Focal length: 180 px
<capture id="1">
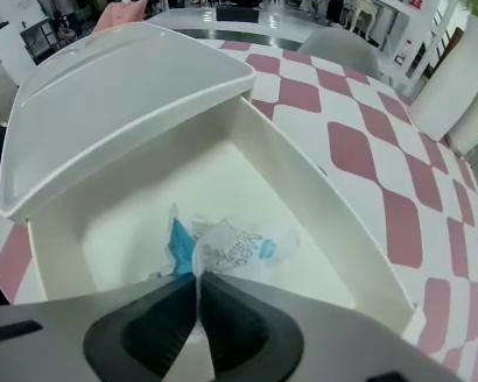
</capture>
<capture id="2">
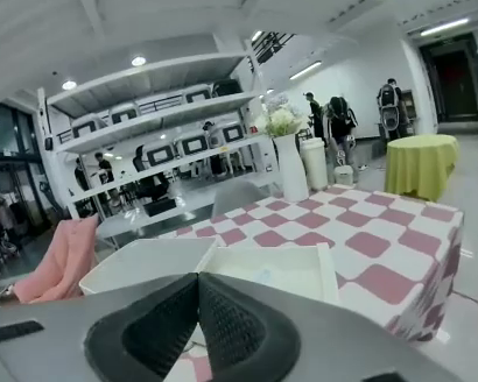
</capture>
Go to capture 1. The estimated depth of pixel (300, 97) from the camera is 253 mm.
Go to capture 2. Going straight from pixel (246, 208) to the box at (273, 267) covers 413 mm.
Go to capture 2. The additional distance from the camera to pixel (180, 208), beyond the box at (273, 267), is 1124 mm.
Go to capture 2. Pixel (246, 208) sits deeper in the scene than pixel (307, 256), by 429 mm.
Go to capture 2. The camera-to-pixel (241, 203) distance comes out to 1077 mm.
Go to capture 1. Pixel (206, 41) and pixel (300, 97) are 290 mm apart.
